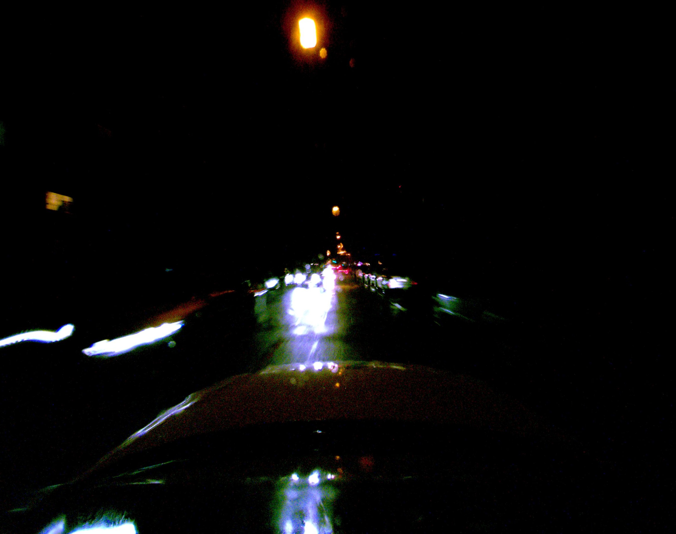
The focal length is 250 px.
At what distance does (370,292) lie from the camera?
15287 millimetres

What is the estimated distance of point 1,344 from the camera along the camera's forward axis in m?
5.63

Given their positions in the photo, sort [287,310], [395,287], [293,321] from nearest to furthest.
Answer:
1. [293,321]
2. [287,310]
3. [395,287]

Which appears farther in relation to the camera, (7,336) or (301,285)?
(301,285)

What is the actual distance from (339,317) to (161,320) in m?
4.98

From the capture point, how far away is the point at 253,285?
6649 millimetres

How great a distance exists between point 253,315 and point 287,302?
183 inches

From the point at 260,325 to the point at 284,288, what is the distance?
1246cm

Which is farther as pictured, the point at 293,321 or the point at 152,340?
the point at 293,321

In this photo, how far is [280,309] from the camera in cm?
923

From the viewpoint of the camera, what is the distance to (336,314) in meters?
8.20

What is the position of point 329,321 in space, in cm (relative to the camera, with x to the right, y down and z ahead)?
(-38, 158, 722)

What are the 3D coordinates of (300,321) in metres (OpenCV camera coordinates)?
(-1.20, 1.58, 7.25)

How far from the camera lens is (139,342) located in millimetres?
3369

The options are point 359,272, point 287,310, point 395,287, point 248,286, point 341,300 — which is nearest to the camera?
point 248,286

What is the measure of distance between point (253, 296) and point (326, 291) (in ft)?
34.4

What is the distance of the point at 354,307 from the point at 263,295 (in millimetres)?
3708

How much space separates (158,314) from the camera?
147 inches

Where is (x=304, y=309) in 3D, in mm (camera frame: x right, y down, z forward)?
(-1373, 1562, 9136)

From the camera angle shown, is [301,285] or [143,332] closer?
[143,332]

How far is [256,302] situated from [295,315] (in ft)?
6.16

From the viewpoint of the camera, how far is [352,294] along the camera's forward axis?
14.4 metres

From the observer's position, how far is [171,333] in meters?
3.55
